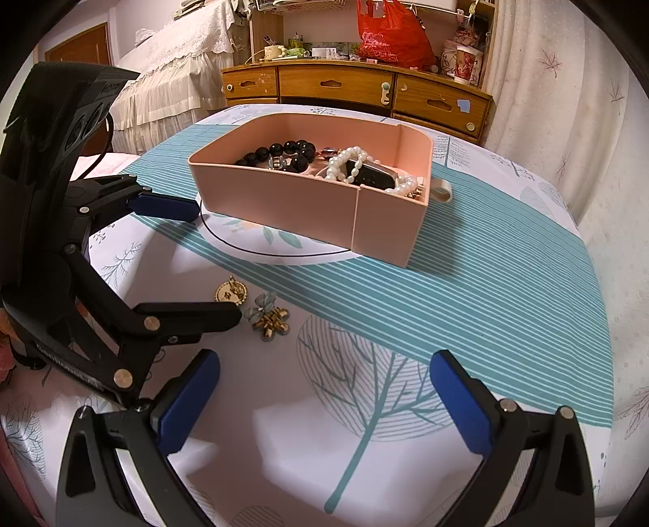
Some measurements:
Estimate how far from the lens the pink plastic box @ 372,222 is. 13.2 cm
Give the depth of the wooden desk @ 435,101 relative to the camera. 63.7 cm
